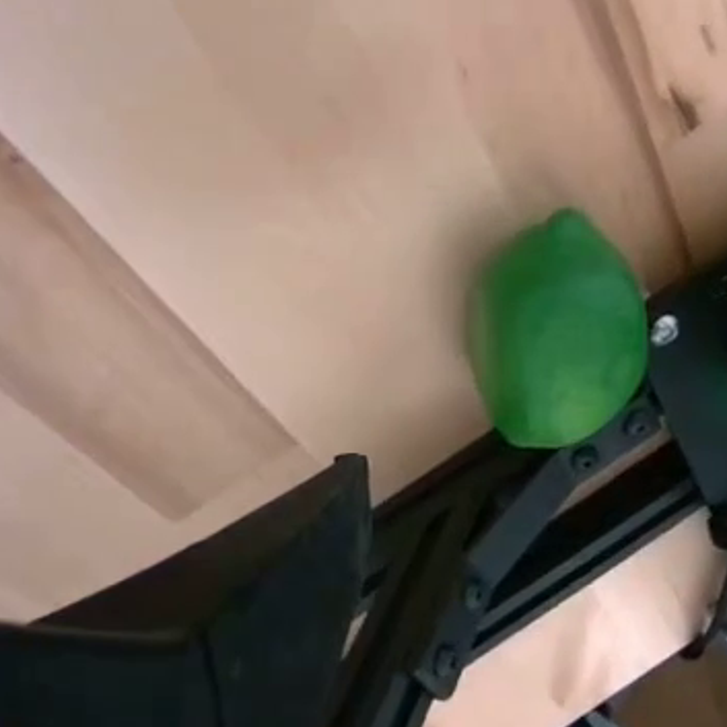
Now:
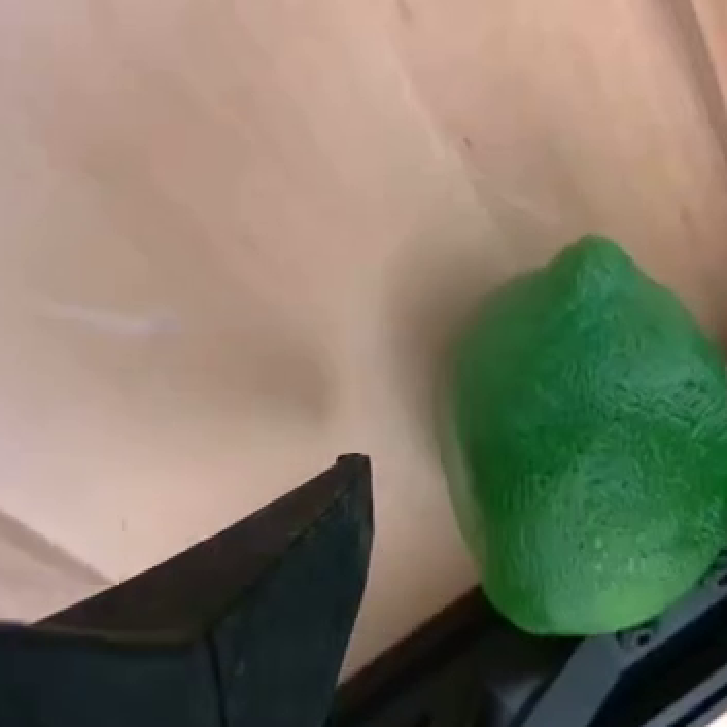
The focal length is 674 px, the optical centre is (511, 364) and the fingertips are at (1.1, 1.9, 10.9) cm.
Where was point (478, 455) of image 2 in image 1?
[498, 323]
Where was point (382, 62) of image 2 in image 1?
[450, 101]
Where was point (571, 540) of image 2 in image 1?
[543, 371]
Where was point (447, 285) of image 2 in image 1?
[481, 232]
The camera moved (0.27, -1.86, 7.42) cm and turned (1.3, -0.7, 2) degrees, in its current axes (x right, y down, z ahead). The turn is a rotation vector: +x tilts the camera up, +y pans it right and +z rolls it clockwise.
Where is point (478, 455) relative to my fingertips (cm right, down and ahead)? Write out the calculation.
Same point in image 1: (498, 323)
Lens distortion: small
Without the rotation = (498, 323) rotated by (-1.3, 0.7, -2) degrees = (505, 339)
Disparity in y = 339 - 455 = -116 px
Pixels from centre = 339 - 364 = -25 px
Depth = (focal length × move down - pixels from centre × move ahead) / disparity = (674 × (-1.86) - (-25) × 7.42) / (-116) = (-1253.64 - (-185.5)) / (-116) = -1068.14 / (-116) = 9.2 cm
Right of the camera = (x - centre x) × depth / focal length = (478 - 511) × 9.2 / 674 = -0.5 cm
Down from the camera = (y - centre y) × depth / focal length = (455 - 364) × 9.2 / 674 = 1.2 cm
From the fingertips = (right, down, depth) - fingertips = (-0.5, 1.2, 9.2) - (1.1, 1.9, 10.9) = (-1.6, -0.7, -1.7) cm
Between the fingers? maybe
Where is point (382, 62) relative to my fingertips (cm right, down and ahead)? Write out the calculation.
Same point in image 1: (450, 101)
Lens distortion: small
Without the rotation = (450, 101) rotated by (-1.3, 0.7, -2) degrees = (450, 121)
Disparity in x = 450 - 382 = 68 px
Pixels from centre = 450 - 511 = -61 px
Depth = (focal length × move right - pixels from centre × move ahead) / disparity = (674 × 0.27 - (-61) × 7.42) / 68 = (181.98 - (-452.62)) / 68 = 634.6 / 68 = 9.3 cm
Right of the camera = (x - centre x) × depth / focal length = (382 - 511) × 9.3 / 674 = -1.8 cm
Down from the camera = (y - centre y) × depth / focal length = (62 - 364) × 9.3 / 674 = -4.2 cm
From the fingertips = (right, down, depth) - fingertips = (-1.8, -4.2, 9.3) - (1.1, 1.9, 10.9) = (-2.9, -6.1, -1.6) cm
Between the fingers? no
